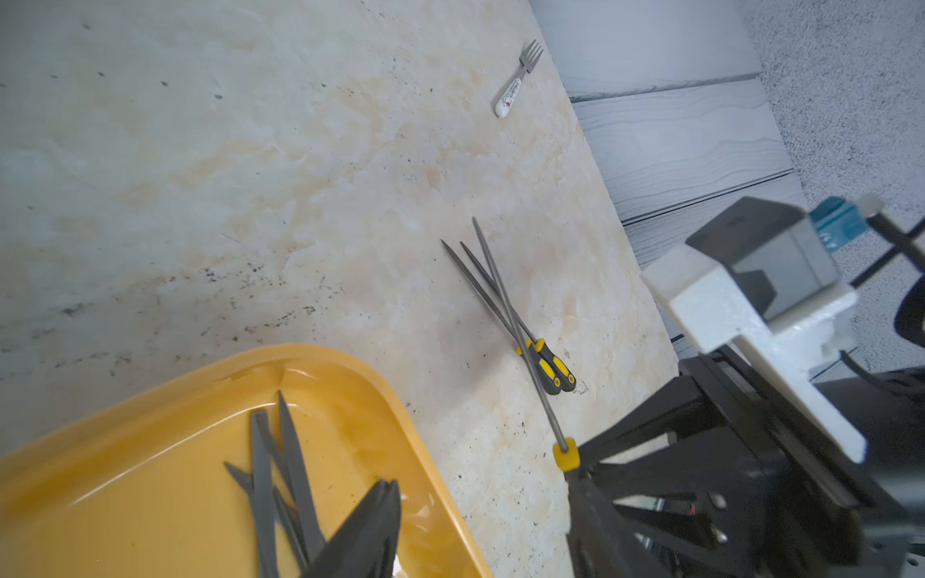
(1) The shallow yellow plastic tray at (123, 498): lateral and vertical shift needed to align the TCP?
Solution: I'd say 0.139 meters left and 0.036 meters down.
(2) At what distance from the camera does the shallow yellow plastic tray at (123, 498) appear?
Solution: 0.129 meters from the camera.
